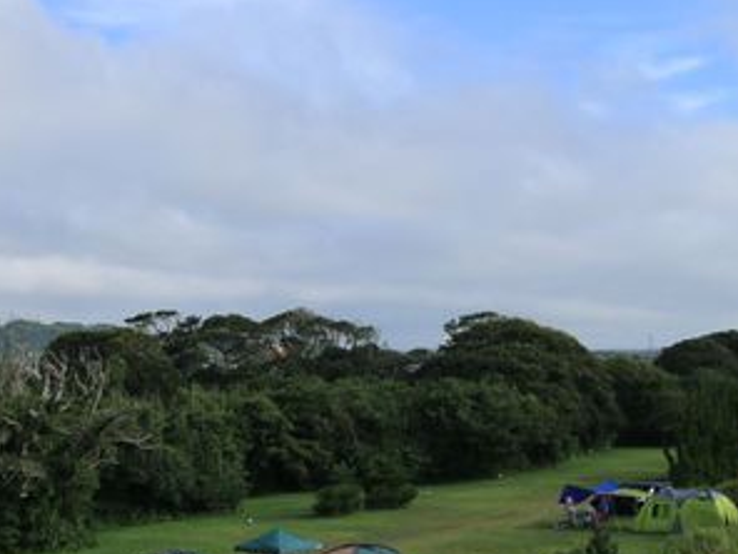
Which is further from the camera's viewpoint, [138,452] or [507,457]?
[507,457]

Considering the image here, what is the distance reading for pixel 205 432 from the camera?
45.5 metres

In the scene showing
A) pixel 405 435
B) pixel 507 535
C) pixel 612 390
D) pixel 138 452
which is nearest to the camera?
pixel 507 535

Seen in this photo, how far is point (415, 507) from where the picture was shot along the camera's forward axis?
4480cm

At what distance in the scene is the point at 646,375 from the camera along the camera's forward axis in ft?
220

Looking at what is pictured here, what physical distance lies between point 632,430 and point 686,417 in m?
22.8

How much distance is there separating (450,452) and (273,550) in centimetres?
2541

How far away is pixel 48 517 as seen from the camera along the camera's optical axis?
38.3 metres

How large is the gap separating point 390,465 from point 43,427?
15.5 m

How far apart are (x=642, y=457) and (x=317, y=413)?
18394mm

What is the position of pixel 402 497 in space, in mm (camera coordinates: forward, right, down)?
(45206, 1284, 8388)

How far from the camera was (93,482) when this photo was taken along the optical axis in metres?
39.2

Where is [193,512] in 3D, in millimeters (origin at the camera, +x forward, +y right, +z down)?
(45166, -6597, 8900)

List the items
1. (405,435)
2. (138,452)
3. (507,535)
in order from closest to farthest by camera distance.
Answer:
(507,535)
(138,452)
(405,435)

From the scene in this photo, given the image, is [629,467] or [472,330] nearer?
[629,467]

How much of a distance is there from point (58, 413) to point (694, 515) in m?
20.1

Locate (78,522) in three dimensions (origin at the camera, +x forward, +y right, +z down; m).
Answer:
(39.02, -9.39, 7.99)

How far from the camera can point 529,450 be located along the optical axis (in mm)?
56307

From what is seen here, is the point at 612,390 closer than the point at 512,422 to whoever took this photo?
No

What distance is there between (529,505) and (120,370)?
1848 centimetres

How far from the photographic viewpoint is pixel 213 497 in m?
44.7

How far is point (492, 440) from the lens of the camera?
5348cm

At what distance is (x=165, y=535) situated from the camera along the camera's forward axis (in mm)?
39925
